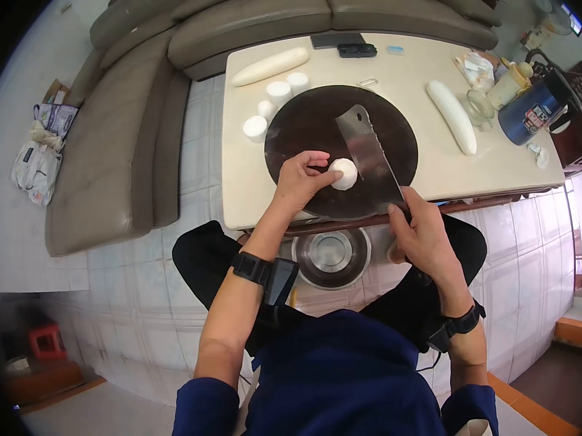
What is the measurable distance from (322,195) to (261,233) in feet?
0.484

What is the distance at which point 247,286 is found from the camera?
30.4 centimetres

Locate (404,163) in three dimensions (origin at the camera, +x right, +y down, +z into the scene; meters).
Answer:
(0.223, -0.111, 0.394)

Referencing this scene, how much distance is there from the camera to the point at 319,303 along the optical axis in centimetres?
83.4

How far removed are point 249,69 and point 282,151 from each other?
0.966ft

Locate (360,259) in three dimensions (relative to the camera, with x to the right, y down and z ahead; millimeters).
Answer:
(270, 162, 837)

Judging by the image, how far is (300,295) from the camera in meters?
0.843

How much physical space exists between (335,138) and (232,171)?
234 mm

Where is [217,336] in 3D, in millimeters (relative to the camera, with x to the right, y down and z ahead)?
(-107, 165, 274)

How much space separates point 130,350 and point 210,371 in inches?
58.19

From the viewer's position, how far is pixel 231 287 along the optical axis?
0.977 ft

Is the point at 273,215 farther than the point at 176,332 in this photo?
No

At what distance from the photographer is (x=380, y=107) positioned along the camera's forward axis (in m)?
0.418

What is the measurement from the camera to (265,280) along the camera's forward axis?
1.031ft

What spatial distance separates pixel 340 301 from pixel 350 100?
72.4cm

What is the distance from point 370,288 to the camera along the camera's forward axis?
33.55 inches

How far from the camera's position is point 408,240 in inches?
9.54

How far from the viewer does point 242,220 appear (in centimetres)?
46.7

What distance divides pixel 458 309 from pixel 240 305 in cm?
30.5
